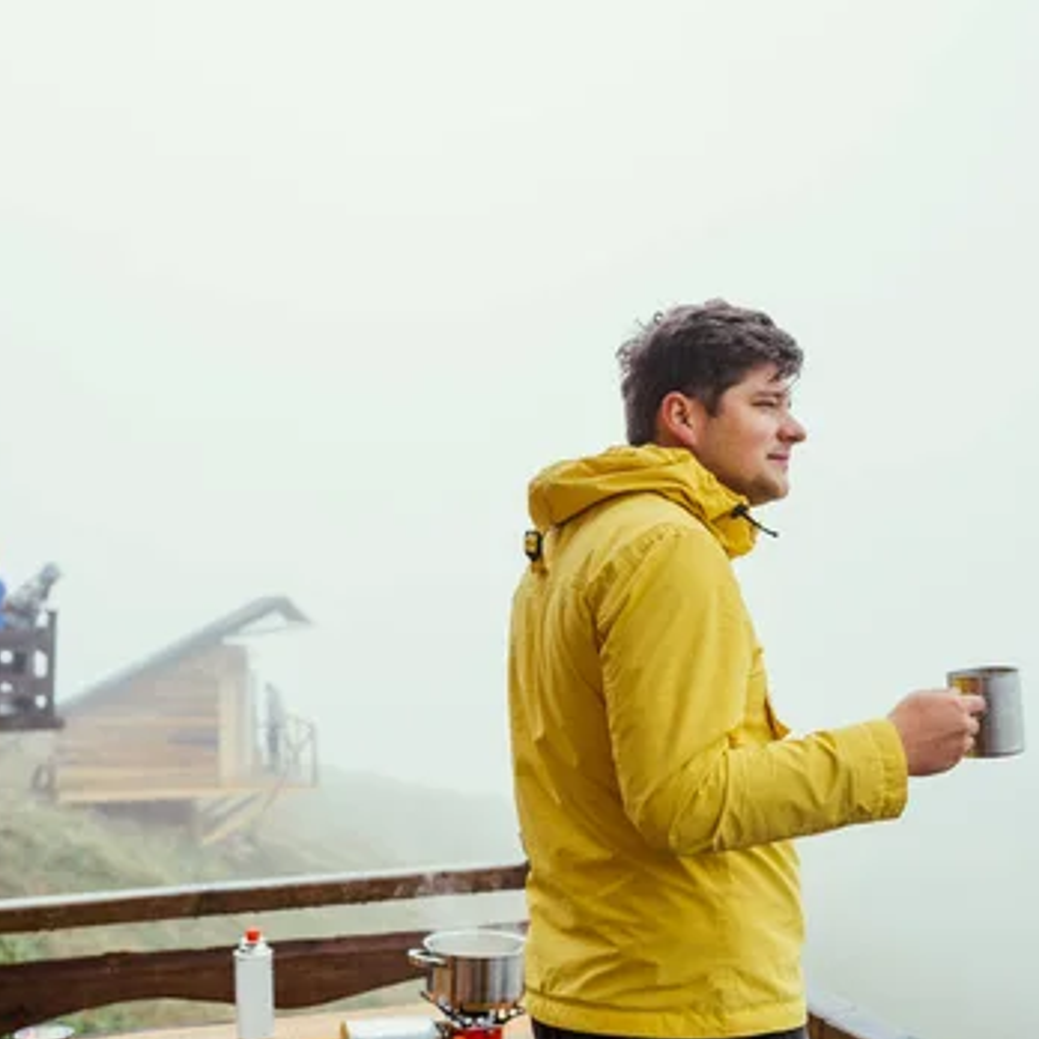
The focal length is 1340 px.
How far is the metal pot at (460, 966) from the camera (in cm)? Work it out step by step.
Endpoints: (409, 957), (524, 957)
True size ≈ 23.3 cm
Size in the image = 524 - 409 = 115 px
Depth = focal length · true size / size in the image = 1340 · 23.3 / 115 = 271.5 cm
